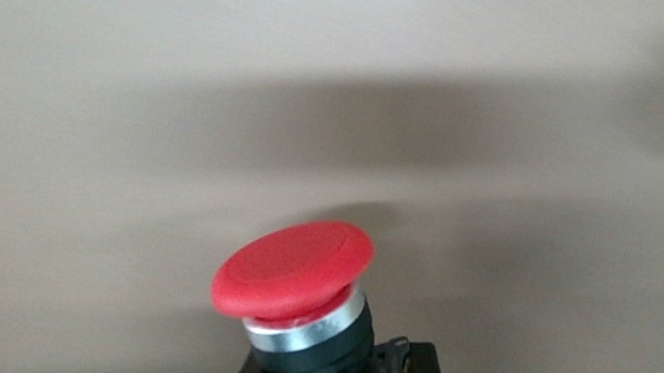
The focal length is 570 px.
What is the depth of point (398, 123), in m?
0.180
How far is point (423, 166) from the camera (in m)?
0.183
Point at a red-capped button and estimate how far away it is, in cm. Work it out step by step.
Pixel: (287, 275)
Edges: (211, 293), (372, 253)
Size in pixels = sqrt((372 - 211)^2 + (293 - 253)^2) = 166 px
Actual size: about 3.8 cm
Distance = focal length * actual size / size in pixels = 570 * 3.8 / 166 = 13.0 cm
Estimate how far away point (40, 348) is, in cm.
19.4
